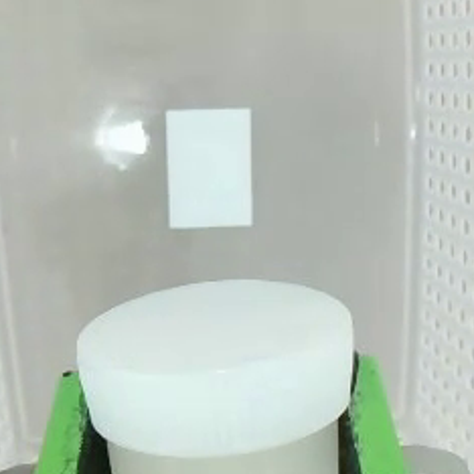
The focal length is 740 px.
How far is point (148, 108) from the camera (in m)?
0.31
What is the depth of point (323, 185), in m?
0.32
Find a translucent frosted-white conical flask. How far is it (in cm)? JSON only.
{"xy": [215, 383], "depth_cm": 11.8}
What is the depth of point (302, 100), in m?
0.31
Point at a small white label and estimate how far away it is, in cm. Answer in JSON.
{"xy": [211, 165], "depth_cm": 31.2}
